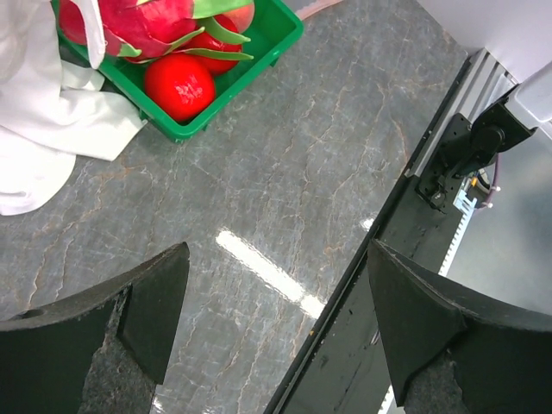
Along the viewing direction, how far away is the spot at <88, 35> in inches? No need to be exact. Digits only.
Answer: 8
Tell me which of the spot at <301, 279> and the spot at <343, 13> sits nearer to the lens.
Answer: spot at <301, 279>
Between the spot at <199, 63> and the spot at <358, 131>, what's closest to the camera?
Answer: spot at <199, 63>
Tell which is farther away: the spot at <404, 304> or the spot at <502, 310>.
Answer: spot at <404, 304>
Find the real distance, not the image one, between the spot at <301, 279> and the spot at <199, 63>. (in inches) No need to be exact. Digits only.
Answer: 11
